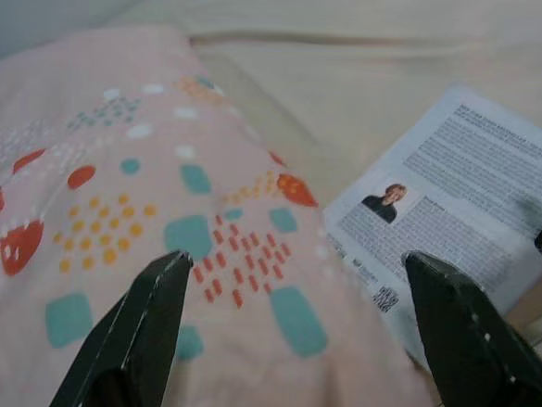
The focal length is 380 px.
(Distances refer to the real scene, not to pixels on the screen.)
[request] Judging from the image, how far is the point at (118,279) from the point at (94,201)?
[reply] Between the point at (118,279) and the point at (94,201), the distance is 6.0 cm.
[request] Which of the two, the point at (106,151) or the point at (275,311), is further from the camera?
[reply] Of the two, the point at (106,151) and the point at (275,311), the farther is the point at (106,151).
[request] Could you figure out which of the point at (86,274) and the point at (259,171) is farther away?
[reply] In this photo, of the point at (86,274) and the point at (259,171), the more distant one is the point at (259,171).
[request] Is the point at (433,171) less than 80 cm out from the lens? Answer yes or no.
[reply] Yes.
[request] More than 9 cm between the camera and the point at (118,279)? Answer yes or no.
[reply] Yes.
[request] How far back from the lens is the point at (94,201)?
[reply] The camera sees the point at (94,201) at a depth of 22.8 cm.
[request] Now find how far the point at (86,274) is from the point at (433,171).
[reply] The distance of the point at (433,171) from the point at (86,274) is about 27.1 cm.
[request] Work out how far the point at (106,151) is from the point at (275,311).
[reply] Taking depth into account, the point at (106,151) and the point at (275,311) are 16.2 cm apart.
